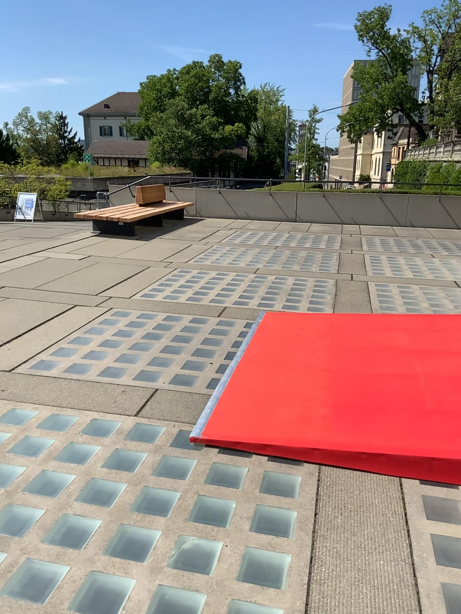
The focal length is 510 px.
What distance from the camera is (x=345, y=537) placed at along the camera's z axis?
6.97 ft

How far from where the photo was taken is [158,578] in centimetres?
192

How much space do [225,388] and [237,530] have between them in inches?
51.7

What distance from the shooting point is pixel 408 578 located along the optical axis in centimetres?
192

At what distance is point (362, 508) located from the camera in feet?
7.56

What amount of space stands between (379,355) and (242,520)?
201 centimetres

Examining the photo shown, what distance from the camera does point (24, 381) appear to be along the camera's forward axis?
3.56m

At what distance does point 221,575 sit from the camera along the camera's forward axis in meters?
1.93

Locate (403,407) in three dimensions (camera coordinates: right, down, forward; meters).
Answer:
(1.03, 0.64, 3.01)

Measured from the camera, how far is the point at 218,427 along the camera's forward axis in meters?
2.94

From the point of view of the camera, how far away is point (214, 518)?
2.26 m

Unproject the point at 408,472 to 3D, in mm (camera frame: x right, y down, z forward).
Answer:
(881, 850, 2514)

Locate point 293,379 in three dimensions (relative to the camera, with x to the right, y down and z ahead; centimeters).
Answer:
(44, 54, 352)

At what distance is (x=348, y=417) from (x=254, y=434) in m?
0.56

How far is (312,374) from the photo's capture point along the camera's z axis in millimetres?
3584
